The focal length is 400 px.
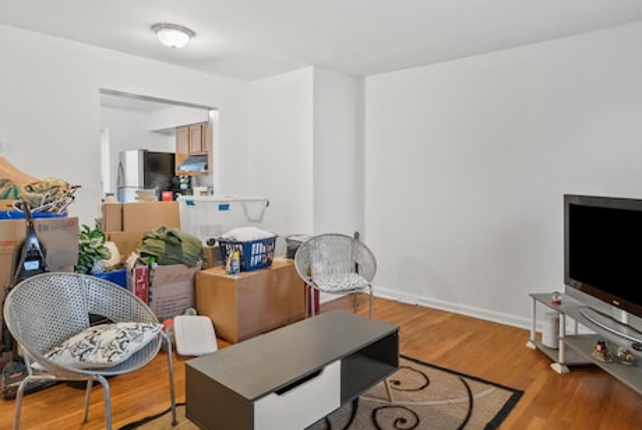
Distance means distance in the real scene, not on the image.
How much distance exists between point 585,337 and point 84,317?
9.84 ft

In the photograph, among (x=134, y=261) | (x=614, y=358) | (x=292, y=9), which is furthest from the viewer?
(x=134, y=261)

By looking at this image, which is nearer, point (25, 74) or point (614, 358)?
point (614, 358)

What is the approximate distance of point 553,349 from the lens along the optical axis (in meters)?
2.73

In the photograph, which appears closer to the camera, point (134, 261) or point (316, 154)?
point (134, 261)

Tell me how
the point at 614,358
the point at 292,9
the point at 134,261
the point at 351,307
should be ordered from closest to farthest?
the point at 614,358 → the point at 292,9 → the point at 134,261 → the point at 351,307

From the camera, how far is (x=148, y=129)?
6867 millimetres

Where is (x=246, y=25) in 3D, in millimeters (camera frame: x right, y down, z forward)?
(-546, -1419, 2980)

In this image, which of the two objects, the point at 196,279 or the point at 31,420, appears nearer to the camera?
the point at 31,420

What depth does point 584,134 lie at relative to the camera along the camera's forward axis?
2.87 meters

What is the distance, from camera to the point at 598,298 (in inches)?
93.5

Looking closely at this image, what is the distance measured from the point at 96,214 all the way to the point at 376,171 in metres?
2.66

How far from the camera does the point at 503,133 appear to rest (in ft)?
10.8

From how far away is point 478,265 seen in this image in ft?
11.7

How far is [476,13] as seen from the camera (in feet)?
8.44

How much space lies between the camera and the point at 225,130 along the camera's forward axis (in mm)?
4576

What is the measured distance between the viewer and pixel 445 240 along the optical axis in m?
3.79

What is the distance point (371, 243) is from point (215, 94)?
2.39 m

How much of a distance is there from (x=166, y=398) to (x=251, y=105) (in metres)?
3.28

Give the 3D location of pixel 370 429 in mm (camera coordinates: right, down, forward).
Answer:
(256, 1054, 2031)

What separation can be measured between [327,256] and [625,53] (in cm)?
275

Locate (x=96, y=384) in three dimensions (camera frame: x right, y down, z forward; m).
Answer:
(-1.32, 1.00, 2.60)

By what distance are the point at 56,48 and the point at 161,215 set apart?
1603 mm
